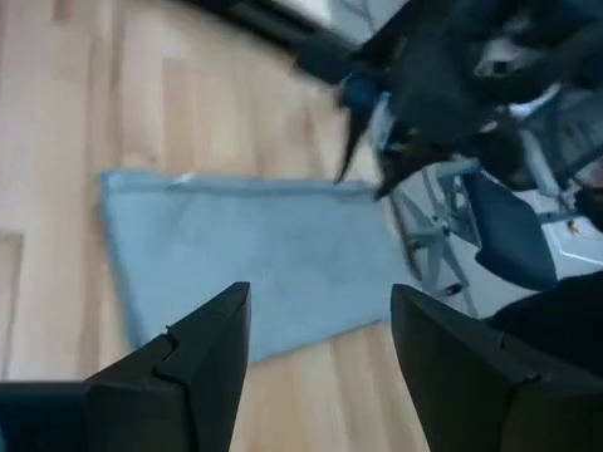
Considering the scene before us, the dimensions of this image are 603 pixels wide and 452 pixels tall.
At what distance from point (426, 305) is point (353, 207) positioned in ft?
1.153

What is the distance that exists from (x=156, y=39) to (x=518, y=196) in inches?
69.02

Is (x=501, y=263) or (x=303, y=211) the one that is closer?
(x=303, y=211)

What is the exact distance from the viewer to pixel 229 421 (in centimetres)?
8.2

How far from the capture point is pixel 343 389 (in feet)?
1.064

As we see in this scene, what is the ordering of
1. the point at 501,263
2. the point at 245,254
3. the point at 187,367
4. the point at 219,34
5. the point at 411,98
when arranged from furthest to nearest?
1. the point at 501,263
2. the point at 219,34
3. the point at 245,254
4. the point at 411,98
5. the point at 187,367

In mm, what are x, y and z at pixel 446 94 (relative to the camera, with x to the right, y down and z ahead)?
(84, -77, 241)

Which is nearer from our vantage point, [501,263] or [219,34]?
[219,34]

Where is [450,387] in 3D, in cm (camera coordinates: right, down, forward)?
(2.8, 3.0, 7.6)

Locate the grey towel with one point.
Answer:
[258,283]

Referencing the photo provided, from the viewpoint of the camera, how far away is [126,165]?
288mm

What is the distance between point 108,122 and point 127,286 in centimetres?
12.7

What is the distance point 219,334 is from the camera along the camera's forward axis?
7.4cm

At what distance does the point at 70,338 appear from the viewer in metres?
0.218

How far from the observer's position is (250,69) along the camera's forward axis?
17.01 inches

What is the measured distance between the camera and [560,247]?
9.663 feet

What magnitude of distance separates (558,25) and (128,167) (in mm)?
288

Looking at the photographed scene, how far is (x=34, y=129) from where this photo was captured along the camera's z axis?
0.256m
